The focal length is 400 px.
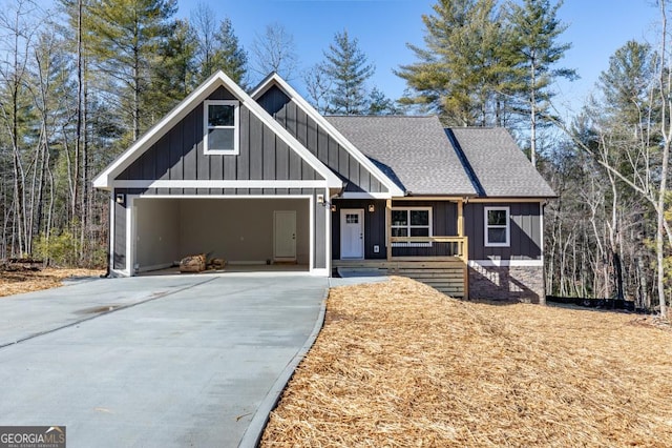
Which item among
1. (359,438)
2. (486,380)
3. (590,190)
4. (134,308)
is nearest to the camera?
(359,438)

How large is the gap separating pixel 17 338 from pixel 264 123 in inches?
294

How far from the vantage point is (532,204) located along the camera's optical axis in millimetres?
14273

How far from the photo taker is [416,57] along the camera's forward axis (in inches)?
1006

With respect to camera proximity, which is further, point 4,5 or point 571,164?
point 571,164

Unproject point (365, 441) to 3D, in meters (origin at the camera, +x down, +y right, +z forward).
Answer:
(1.43, 0.20, 2.62)

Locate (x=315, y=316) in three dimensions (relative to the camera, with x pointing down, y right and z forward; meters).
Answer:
(1.44, -0.32, 6.21)

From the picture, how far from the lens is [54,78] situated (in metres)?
20.2

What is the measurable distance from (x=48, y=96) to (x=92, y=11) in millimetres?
5499

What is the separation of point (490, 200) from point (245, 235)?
9.27 meters

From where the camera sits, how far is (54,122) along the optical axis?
22.1m

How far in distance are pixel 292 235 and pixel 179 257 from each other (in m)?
4.35

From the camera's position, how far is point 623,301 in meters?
15.7

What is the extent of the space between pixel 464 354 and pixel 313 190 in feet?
23.3

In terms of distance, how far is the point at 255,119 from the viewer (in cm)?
1078

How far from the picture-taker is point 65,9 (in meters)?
17.7

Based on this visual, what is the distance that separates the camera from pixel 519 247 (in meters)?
14.2

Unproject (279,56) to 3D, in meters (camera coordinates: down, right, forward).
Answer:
(-10.73, -3.60, 25.39)

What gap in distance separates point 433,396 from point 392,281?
6.47 m

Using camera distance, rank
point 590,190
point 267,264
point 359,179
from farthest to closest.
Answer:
point 590,190, point 267,264, point 359,179

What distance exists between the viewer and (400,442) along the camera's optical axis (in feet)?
8.64

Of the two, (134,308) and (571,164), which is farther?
(571,164)

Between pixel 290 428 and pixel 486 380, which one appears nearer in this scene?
pixel 290 428
